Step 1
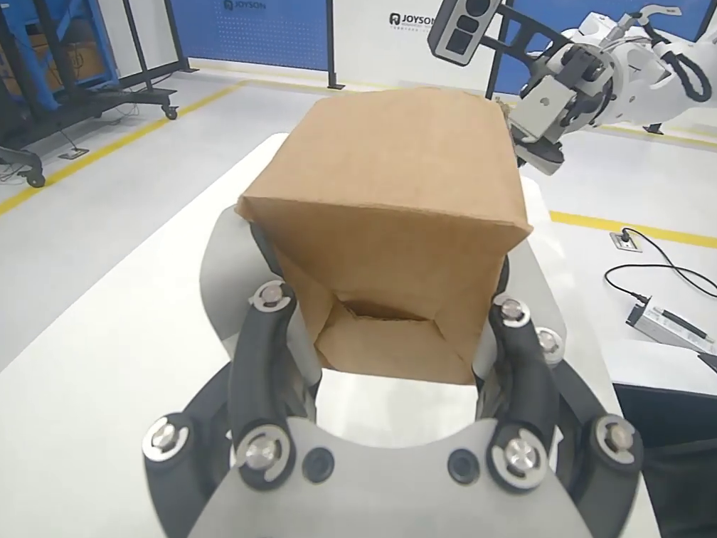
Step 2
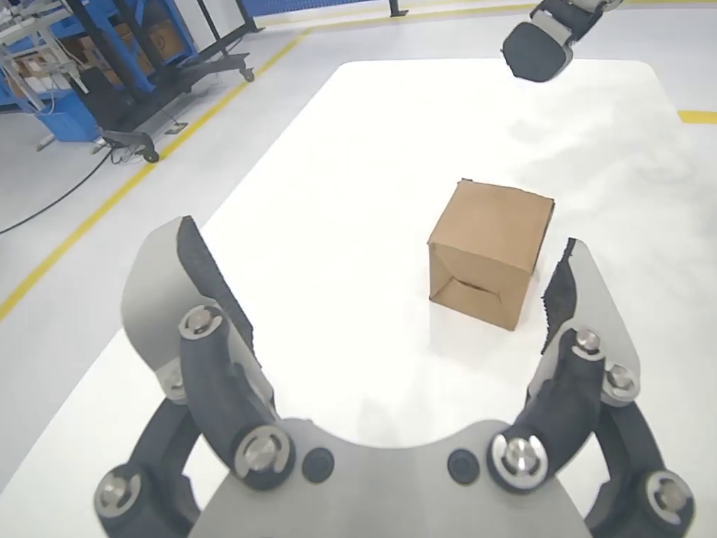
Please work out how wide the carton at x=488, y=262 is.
0.077 m
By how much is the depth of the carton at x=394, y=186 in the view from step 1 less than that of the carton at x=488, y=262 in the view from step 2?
0.152 m
